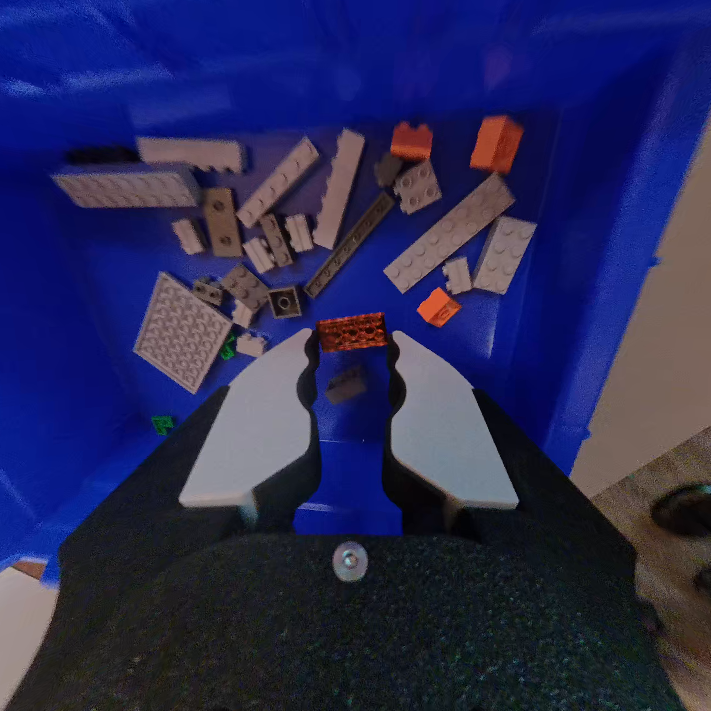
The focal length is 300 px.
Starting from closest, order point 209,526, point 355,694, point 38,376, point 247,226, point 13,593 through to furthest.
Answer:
point 355,694, point 209,526, point 247,226, point 38,376, point 13,593

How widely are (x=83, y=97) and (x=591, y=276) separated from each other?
0.621 ft

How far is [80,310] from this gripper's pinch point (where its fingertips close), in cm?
17.6

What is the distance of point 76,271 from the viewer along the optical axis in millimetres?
179

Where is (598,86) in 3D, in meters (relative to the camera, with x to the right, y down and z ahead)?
(0.084, -0.094, 0.104)

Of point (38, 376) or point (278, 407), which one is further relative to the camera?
point (38, 376)

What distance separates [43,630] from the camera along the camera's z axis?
28.1 cm

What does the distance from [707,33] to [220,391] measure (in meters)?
0.16

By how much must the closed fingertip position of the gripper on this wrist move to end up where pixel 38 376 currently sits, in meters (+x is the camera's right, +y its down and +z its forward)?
(-0.177, 0.021, 0.024)

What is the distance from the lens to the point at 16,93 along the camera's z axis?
9.8 cm

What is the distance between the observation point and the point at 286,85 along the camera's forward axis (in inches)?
3.91

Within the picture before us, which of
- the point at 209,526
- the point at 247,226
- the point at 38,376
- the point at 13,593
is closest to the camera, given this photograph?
the point at 209,526

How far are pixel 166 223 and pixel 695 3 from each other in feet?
0.67

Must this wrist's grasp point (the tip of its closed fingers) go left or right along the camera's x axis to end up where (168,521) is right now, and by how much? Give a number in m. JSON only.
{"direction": "left", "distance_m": 0.035}

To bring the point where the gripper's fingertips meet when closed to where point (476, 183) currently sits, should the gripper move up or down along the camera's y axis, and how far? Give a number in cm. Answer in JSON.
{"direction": "up", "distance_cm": 6.9}

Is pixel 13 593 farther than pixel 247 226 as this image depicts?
Yes

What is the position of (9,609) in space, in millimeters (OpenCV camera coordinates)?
(-307, 225, 264)

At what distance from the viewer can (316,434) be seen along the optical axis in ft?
0.26

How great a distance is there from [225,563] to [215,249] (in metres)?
0.15

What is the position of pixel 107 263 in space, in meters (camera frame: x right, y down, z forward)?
(-0.145, -0.054, 0.174)

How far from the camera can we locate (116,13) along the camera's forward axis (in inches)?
2.64

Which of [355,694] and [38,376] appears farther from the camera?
[38,376]

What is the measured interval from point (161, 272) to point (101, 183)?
45 mm

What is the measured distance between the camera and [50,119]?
0.384ft

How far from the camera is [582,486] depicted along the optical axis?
0.669 feet

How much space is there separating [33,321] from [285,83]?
0.597 ft

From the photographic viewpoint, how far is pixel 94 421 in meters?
0.20
